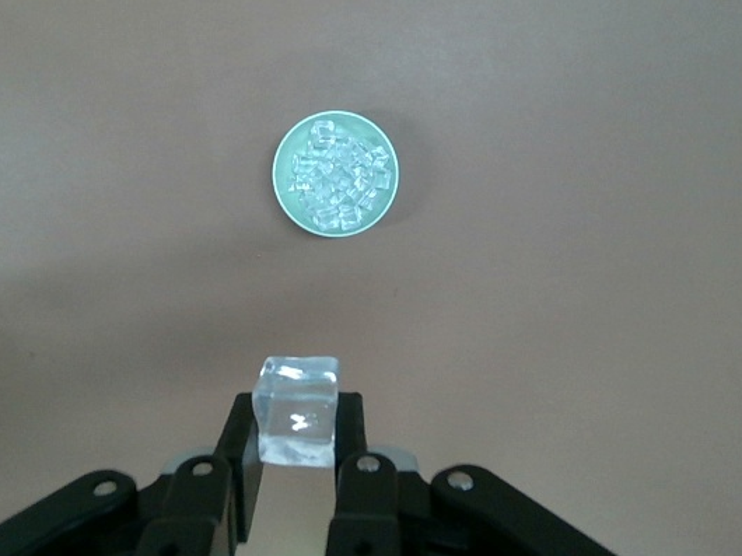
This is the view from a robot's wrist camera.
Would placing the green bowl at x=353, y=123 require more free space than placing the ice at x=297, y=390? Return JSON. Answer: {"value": "yes"}
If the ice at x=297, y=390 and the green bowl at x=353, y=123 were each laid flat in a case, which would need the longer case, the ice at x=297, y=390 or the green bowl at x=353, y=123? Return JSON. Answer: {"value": "the green bowl"}
